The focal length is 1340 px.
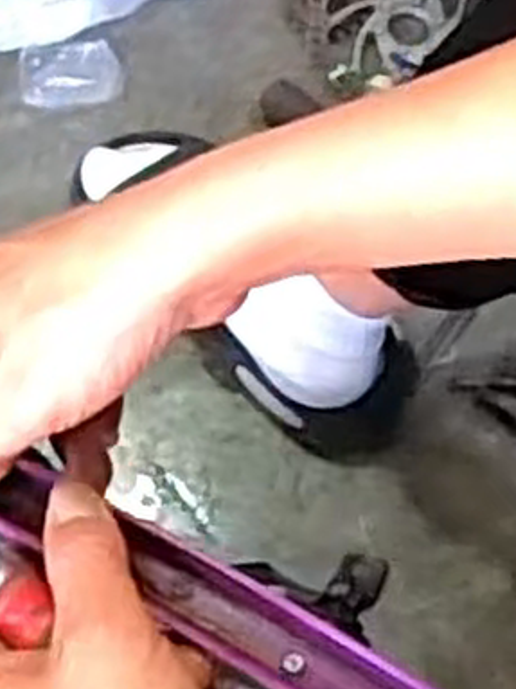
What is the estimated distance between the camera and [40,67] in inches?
38.94

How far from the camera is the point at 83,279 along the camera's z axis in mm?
400

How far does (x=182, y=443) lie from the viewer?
87.9 cm

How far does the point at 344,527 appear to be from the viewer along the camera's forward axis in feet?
2.821

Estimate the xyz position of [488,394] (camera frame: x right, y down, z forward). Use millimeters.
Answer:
(148, 31, 878)

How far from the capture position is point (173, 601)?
1.395ft

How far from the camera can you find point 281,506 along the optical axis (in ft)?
2.849

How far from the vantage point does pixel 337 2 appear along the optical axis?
3.285 ft

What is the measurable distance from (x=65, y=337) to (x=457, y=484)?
50.6 cm

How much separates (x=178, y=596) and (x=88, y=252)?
11.1cm

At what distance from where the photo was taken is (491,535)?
2.775ft

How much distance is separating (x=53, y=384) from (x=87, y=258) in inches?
1.56

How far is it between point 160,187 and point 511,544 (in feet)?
1.659

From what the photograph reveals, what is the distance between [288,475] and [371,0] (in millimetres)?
373

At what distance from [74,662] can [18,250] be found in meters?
0.128

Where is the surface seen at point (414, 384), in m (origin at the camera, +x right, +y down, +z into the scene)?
(0.101, 0.025, 0.884)

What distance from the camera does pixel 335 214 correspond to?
0.388 meters

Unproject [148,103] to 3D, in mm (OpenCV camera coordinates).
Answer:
(-80, -177, 966)
